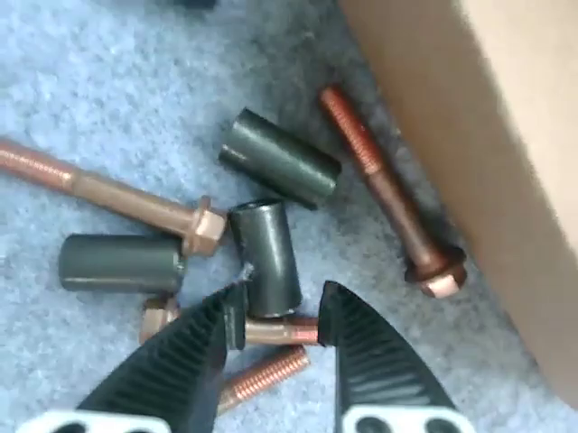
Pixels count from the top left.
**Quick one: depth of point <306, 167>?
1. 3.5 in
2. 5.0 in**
2

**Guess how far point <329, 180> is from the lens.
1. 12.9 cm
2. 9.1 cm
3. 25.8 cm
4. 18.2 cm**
1

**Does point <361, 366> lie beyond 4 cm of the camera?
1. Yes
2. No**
1

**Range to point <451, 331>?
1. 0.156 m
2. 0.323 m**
1

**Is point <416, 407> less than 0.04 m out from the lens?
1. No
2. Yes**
1

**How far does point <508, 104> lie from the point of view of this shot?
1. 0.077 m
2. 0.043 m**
1

